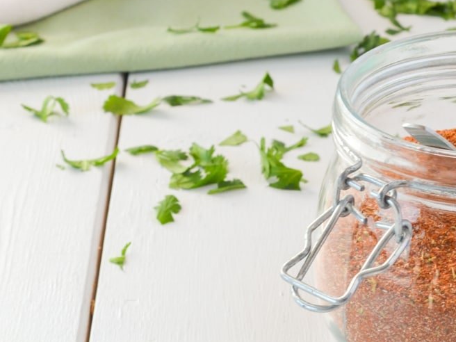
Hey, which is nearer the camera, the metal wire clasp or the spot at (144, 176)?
The metal wire clasp
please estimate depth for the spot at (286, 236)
620 mm
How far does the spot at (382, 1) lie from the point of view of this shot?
798 mm
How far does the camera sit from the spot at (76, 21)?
786 mm
